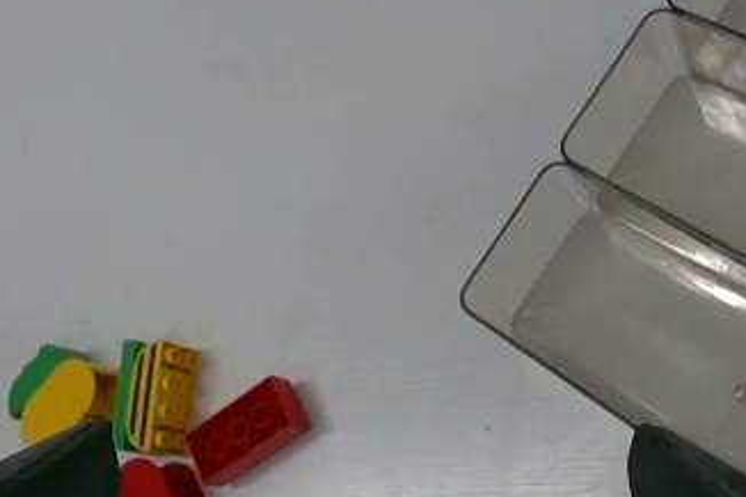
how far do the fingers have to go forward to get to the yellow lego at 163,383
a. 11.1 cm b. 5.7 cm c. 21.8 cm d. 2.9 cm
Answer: c
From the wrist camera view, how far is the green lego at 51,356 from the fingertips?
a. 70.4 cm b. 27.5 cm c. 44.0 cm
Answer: c
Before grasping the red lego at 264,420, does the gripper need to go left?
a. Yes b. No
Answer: a
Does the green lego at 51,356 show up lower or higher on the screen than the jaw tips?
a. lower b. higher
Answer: b
